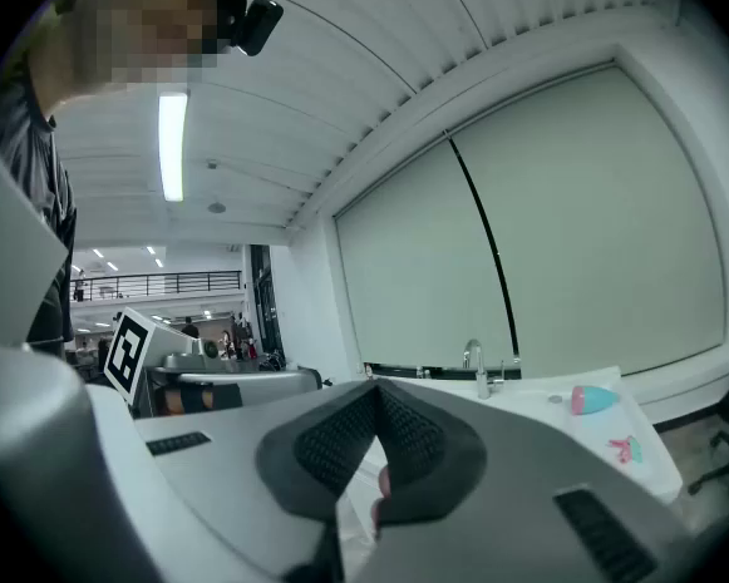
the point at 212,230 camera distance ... 252.6 centimetres
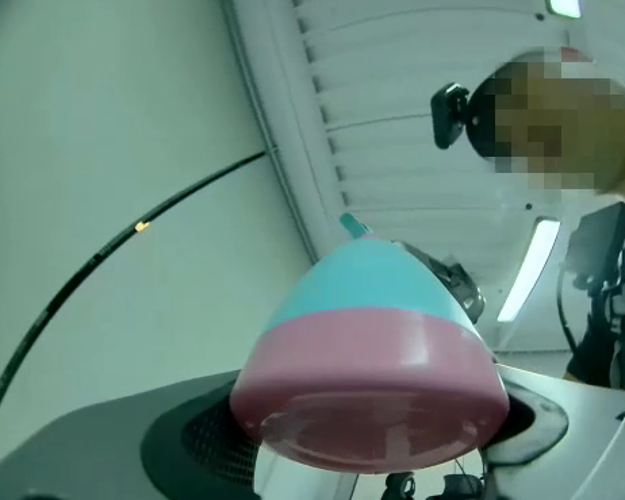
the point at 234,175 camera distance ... 124.3 centimetres
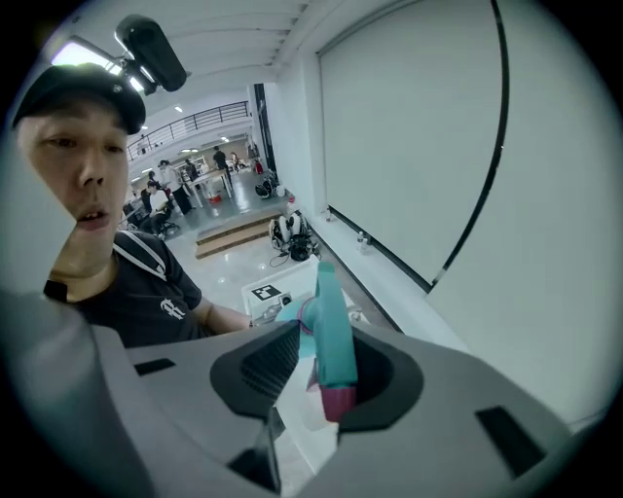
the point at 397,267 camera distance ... 140.8 centimetres
